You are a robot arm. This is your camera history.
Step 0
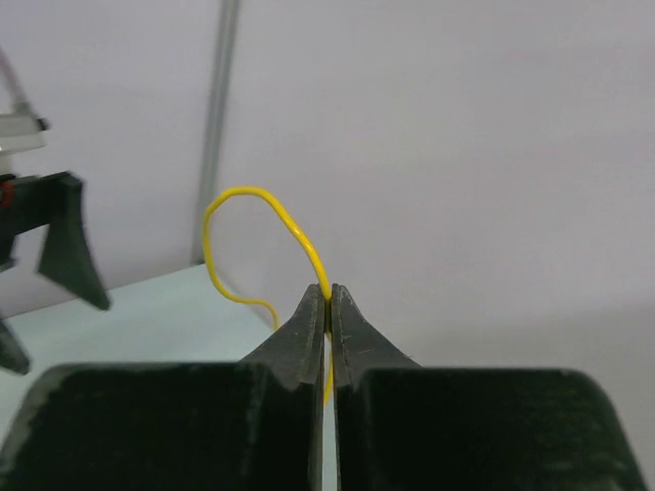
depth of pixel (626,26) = 415 mm
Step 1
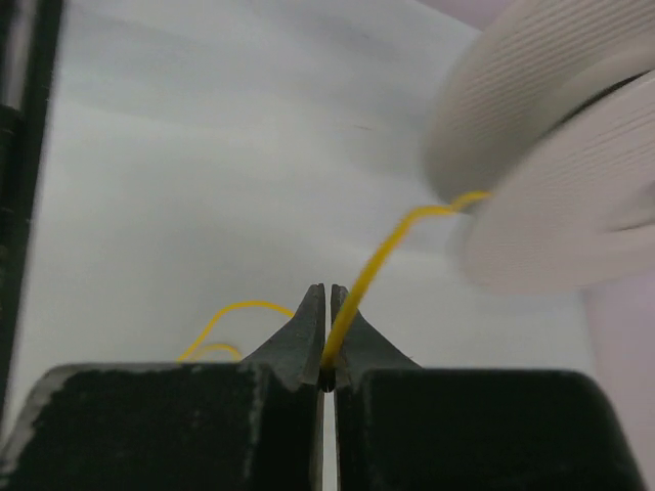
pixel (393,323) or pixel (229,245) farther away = pixel (393,323)
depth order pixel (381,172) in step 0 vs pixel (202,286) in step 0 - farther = pixel (202,286) in step 0
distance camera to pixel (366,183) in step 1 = 466 mm
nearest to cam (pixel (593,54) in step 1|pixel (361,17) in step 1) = pixel (593,54) in step 1
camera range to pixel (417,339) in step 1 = 451 mm
